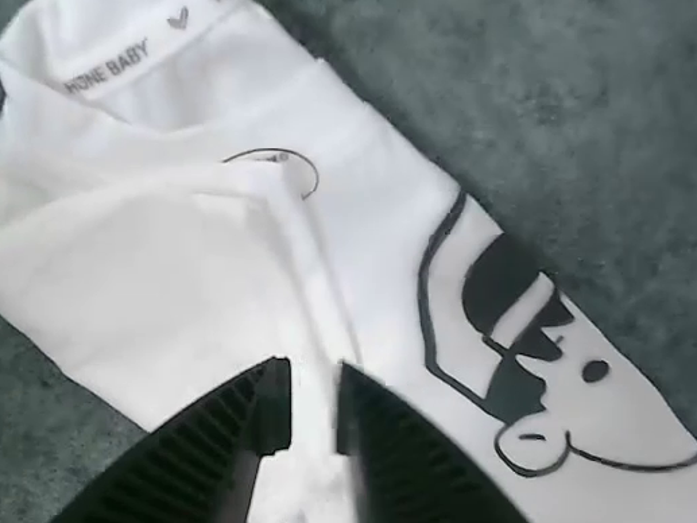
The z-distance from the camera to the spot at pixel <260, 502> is 21 centimeters.
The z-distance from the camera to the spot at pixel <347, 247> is 19 centimeters.
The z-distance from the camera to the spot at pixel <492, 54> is 18 centimeters.
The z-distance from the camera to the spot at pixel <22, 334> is 20 centimeters.
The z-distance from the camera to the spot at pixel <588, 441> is 22 centimeters.
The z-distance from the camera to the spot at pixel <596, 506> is 23 centimeters.
